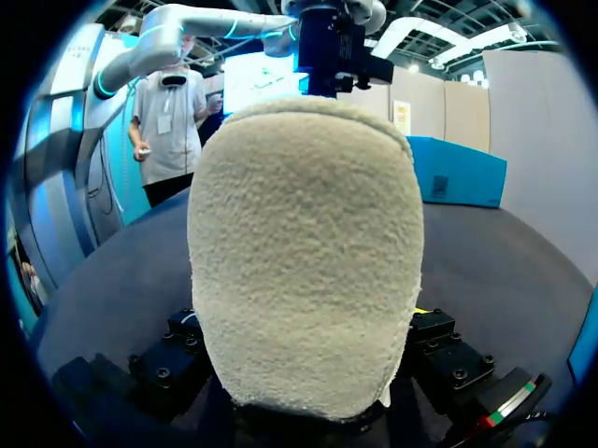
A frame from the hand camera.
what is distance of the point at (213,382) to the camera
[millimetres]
78 millimetres

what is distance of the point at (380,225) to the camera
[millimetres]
45 millimetres

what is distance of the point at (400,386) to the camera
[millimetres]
77 millimetres

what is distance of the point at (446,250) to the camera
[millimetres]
207 millimetres

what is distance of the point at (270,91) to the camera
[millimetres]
1473 millimetres

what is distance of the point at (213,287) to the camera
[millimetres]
48 millimetres

